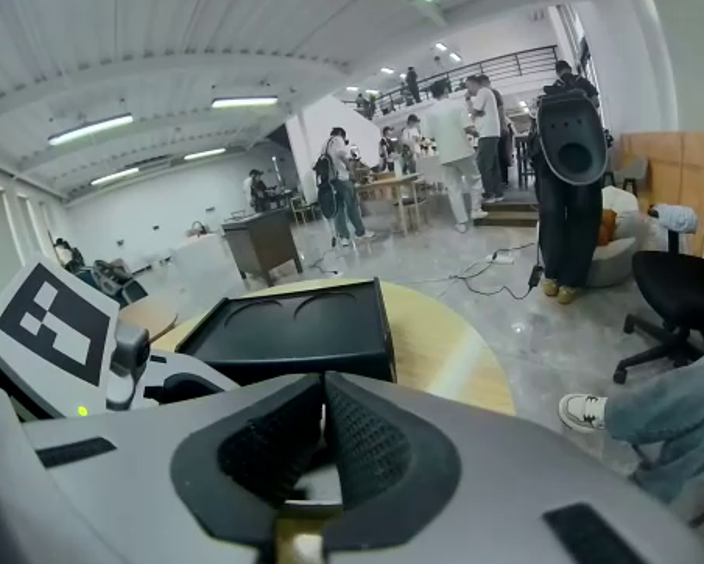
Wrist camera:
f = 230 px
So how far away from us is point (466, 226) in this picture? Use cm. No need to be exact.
296

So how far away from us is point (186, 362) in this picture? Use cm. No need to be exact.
16

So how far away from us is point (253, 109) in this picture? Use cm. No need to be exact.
400

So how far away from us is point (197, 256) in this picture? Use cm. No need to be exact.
369

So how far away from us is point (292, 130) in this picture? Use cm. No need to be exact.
472

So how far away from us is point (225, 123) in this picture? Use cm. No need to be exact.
408

